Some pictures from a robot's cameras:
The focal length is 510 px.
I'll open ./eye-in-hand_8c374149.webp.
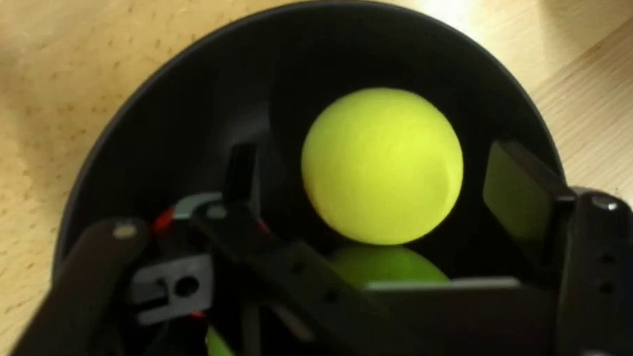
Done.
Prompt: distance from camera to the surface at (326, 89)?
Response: about 7.9 inches

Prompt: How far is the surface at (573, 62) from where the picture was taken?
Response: about 10.2 inches

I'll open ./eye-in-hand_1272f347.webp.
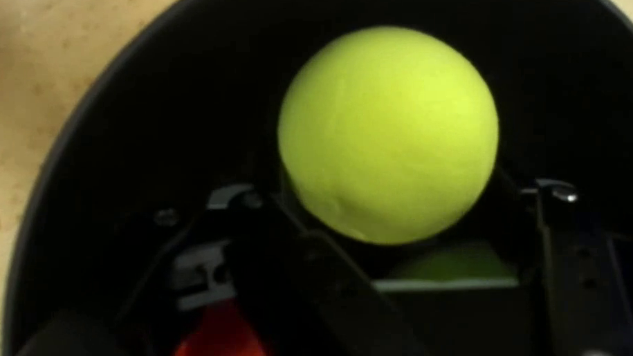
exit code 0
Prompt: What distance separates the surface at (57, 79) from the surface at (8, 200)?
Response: about 1.5 inches

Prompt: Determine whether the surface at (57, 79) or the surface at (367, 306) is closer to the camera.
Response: the surface at (367, 306)

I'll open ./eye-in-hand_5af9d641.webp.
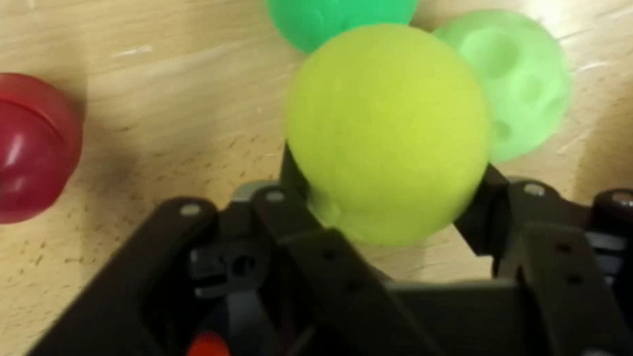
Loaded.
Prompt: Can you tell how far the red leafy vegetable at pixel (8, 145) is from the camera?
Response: about 6.8 inches

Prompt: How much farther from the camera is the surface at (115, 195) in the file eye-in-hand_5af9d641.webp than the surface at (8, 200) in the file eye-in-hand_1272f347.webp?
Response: 3.6 inches

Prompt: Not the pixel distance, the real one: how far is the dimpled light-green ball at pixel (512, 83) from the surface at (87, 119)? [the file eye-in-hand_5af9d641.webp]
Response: about 7.0 inches

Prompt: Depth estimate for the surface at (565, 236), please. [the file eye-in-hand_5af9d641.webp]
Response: about 4.0 inches

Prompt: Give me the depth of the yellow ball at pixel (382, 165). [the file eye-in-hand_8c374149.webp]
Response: about 6.8 inches

